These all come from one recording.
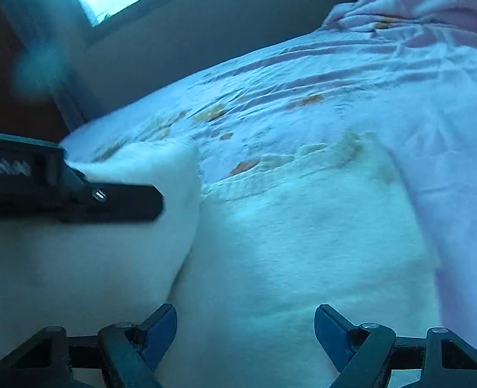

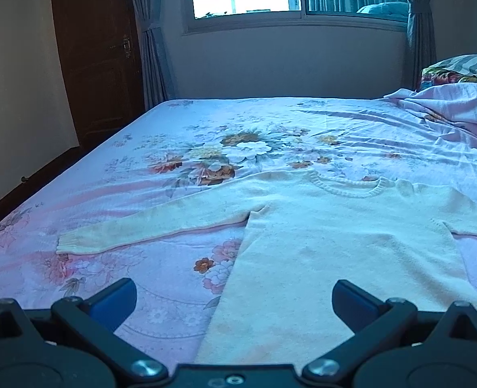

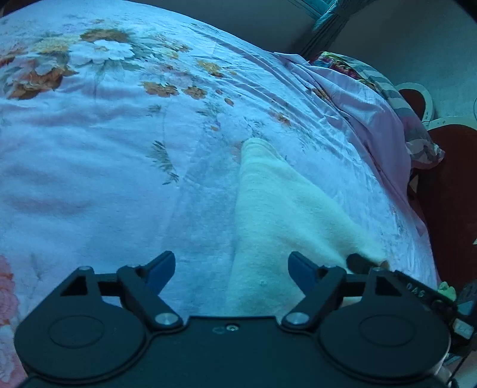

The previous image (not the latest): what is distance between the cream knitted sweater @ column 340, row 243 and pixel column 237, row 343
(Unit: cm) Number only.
23.2
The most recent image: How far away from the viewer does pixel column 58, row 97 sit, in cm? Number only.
19.6
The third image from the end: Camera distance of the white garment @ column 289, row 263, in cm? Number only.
21.0
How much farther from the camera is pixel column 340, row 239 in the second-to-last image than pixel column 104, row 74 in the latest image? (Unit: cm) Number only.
20.4
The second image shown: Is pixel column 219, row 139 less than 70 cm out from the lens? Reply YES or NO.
NO
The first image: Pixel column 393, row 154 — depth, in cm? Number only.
26.2
